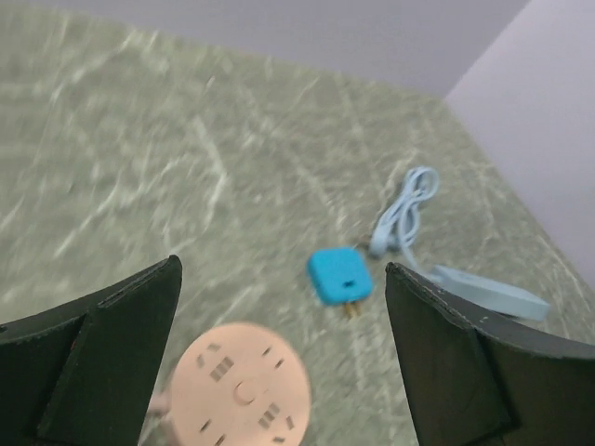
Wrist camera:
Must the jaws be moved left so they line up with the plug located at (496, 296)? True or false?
false
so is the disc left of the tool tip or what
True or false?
true
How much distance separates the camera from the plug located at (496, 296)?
Depth: 429 mm.
